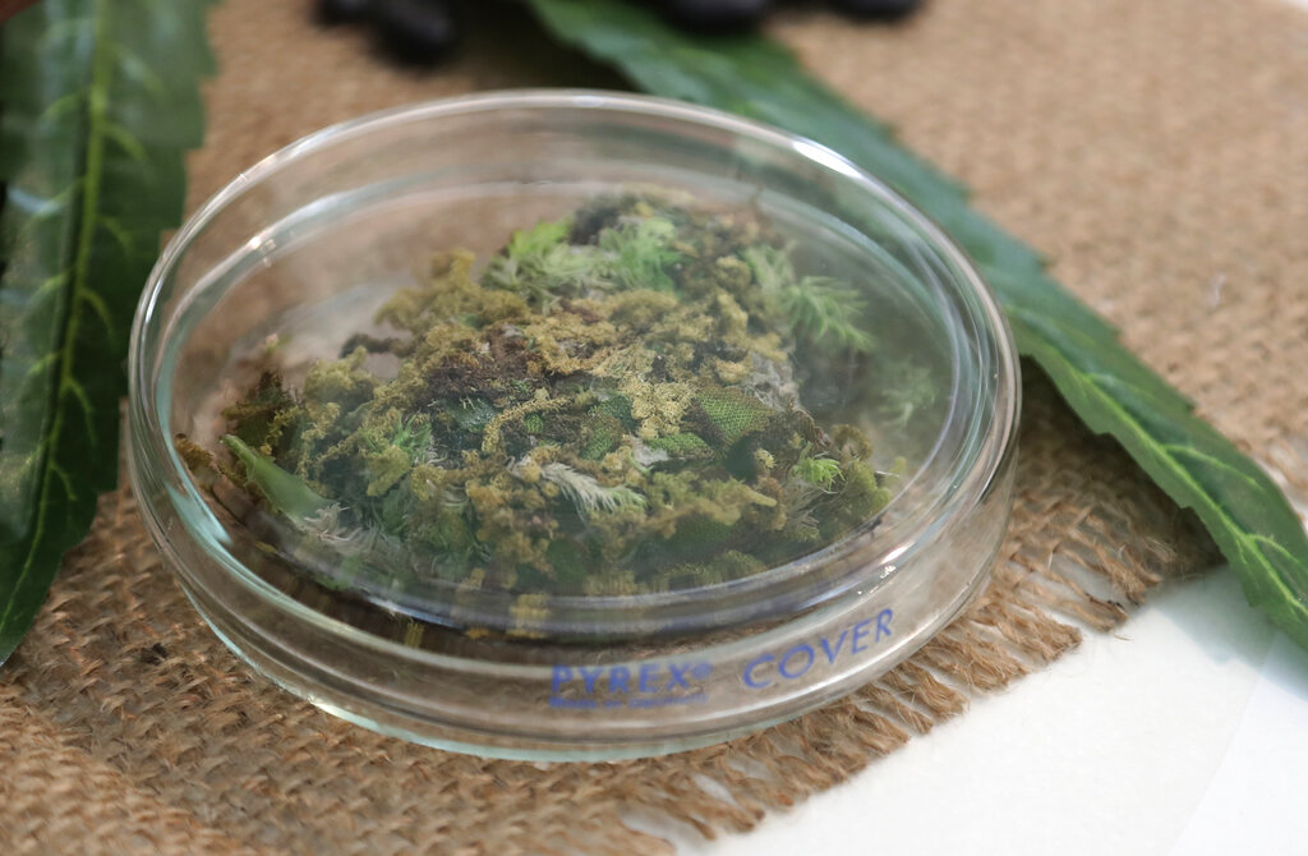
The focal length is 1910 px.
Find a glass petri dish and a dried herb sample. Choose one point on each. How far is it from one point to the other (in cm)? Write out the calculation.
Glass petri dish: at (567, 588), depth ≈ 19.9 cm
Dried herb sample: at (576, 417), depth ≈ 21.0 cm
Gap in the image plane ≈ 1.8 cm
Depth gap = 21.0 − 19.9 = 1.1 cm
Straight-line distance = √(gap in the image plane² + depth gap²) = √(1.8² + 1.1²) = 2.1 cm
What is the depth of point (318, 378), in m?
0.218
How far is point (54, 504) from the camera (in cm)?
22.2
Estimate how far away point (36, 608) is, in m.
0.216
